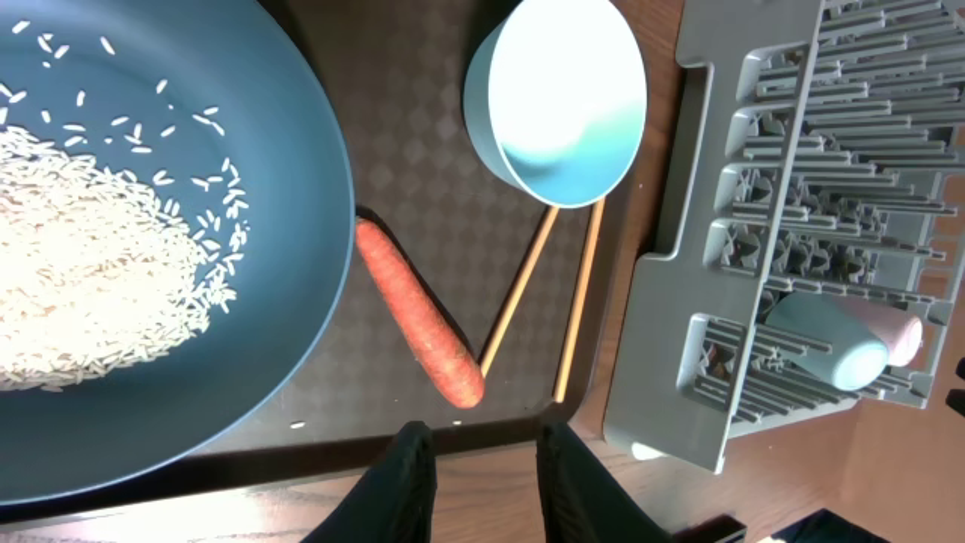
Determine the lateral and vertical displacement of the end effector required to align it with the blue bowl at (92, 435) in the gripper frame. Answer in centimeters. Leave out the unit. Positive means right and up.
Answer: (-15.4, -6.9)
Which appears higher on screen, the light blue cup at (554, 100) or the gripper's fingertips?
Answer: the light blue cup at (554, 100)
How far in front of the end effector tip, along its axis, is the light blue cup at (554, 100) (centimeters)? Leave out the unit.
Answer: 26.2
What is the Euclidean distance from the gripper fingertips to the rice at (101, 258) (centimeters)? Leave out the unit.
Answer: 19.1
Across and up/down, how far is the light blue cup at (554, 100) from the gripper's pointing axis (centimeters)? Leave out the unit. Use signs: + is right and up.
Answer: (4.4, 3.3)
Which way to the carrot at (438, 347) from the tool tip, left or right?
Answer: left
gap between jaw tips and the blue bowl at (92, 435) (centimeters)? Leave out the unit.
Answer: 18.3
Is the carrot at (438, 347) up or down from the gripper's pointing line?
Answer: down
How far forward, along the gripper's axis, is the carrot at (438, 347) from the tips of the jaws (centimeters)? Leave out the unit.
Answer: 16.0
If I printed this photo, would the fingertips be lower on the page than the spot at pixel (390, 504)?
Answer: no
